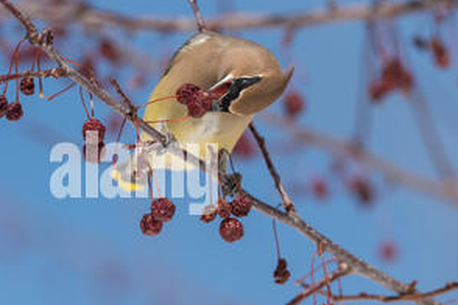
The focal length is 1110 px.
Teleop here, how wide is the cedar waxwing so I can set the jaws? approx. 5.9 cm
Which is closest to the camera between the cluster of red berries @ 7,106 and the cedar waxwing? the cluster of red berries
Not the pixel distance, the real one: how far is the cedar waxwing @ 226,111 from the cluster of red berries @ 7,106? approx. 17.6 cm
